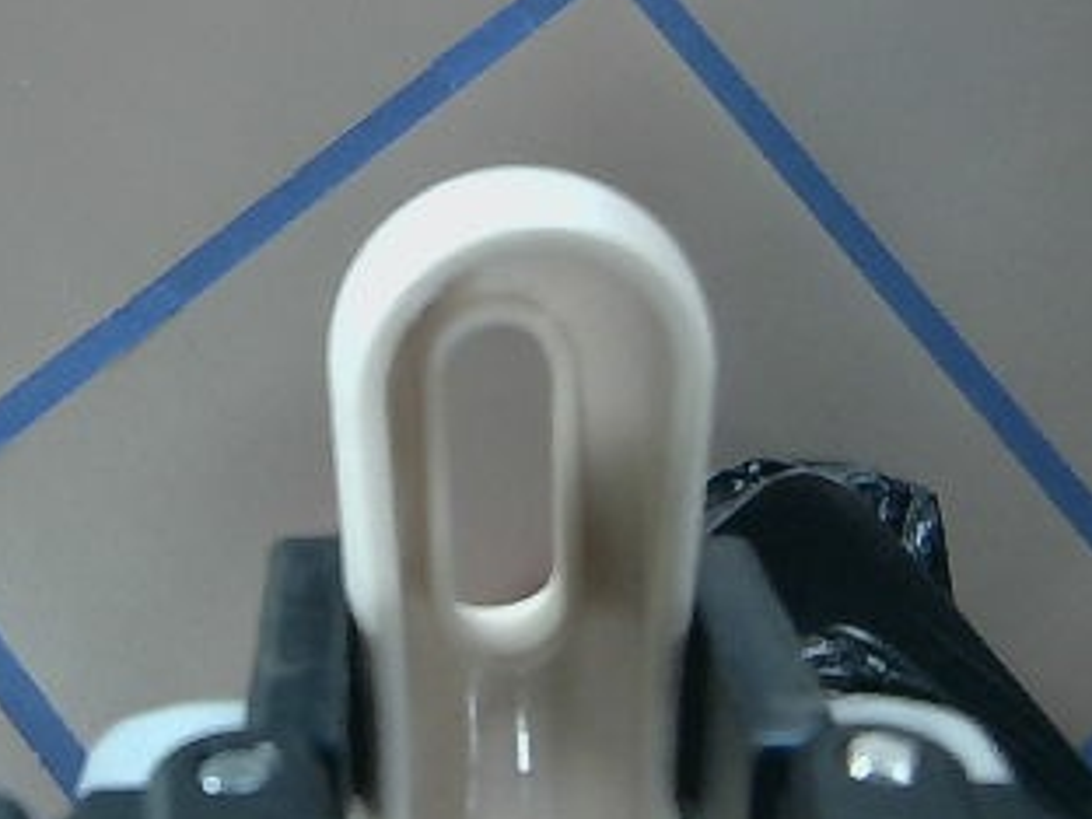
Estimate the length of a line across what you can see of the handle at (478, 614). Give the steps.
Physical size ≈ 2.9 cm
Endpoints: (355, 614), (687, 614)
Size in the image = 687 - 355 = 332 px
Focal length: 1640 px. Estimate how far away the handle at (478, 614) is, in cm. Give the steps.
Distance = focal length · physical size / size in the image = 1640 · 2.9 / 332 = 14.3 cm
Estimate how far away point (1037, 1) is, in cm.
44.5
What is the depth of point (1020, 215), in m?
0.434
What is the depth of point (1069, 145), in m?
0.439
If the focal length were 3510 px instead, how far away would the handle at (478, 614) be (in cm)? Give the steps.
Distance = focal length · physical size / size in the image = 3510 · 2.9 / 332 = 30.7 cm
